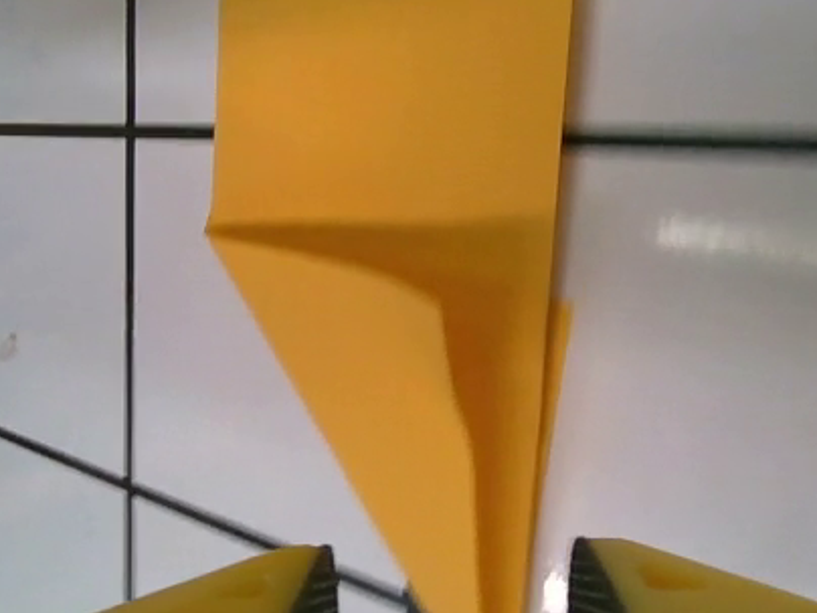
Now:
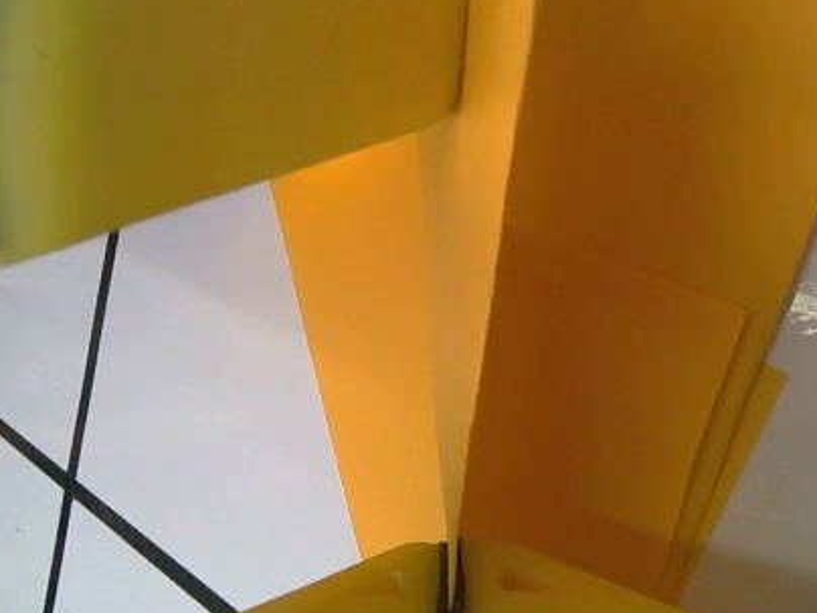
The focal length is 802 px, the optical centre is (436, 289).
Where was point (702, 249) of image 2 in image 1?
[517, 236]
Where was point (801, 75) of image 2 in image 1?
[550, 127]
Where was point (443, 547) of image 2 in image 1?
on the gripper
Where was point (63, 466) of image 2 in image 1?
[122, 473]
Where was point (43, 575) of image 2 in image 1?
[120, 558]
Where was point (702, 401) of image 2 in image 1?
[533, 326]
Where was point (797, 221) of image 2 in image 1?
[563, 212]
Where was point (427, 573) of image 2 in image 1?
on the gripper
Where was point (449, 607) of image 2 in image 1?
on the gripper
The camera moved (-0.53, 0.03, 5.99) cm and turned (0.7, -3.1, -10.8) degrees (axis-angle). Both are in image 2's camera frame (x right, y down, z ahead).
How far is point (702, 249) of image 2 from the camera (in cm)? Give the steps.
In image 1: (517, 236)
Lens distortion: small
Corrected for the turn = (517, 236) rotated by (-0.7, 3.1, 10.8) degrees = (568, 266)
Parallax in x = 568 - 702 = -134 px
Pixels from centre = 568 - 436 = 132 px
Depth = (focal length * move right - pixels from centre * move ahead) / parallax = (802 * (-0.53) - 132 * 5.99) / (-134) = (-425.06 - 790.68) / (-134) = -1215.74 / (-134) = 9.1 cm
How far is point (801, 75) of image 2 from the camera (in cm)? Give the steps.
In image 1: (550, 127)
Lens distortion: small
Corrected for the turn = (550, 127) rotated by (-0.7, 3.1, 10.8) degrees = (622, 164)
Parallax in x = 622 - 801 = -179 px
Pixels from centre = 622 - 436 = 186 px
Depth = (focal length * move right - pixels from centre * move ahead) / parallax = (802 * (-0.53) - 186 * 5.99) / (-179) = (-425.06 - 1114.14) / (-179) = -1539.2 / (-179) = 8.6 cm
